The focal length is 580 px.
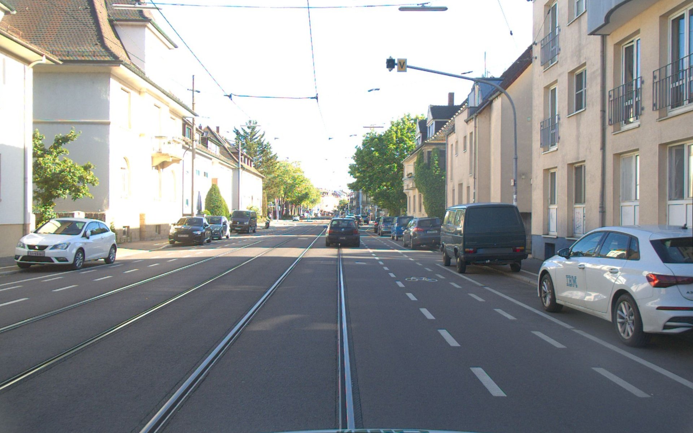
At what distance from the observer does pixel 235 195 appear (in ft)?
259

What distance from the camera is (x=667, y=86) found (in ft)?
41.8

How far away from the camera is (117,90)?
96.6 feet

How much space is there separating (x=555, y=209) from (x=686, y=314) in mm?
13646

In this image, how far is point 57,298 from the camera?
10.8 metres

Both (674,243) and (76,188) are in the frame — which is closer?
(674,243)

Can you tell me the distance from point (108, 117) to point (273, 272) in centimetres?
1725

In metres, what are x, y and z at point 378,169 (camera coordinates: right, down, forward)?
(2.83, -4.48, 62.72)

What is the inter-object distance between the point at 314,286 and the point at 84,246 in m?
8.12

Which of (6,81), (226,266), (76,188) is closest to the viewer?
(226,266)

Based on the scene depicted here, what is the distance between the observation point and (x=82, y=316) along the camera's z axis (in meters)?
8.90

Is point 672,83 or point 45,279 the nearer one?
point 672,83

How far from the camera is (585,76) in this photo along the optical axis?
56.9 feet

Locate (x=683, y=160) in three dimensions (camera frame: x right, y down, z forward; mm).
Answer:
(7117, -1075, 12540)

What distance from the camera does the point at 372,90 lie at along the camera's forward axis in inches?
821

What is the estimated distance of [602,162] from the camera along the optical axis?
51.3ft

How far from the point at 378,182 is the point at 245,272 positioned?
158 ft

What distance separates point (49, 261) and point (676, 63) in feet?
54.0

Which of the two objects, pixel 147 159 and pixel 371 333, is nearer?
pixel 371 333

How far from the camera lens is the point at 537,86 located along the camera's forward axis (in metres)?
21.0

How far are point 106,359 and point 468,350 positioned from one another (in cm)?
404

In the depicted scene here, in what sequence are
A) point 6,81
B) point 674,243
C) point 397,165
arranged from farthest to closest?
point 397,165 → point 6,81 → point 674,243

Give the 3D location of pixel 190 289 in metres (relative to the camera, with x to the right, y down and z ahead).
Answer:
(-3.39, 1.52, 12.18)
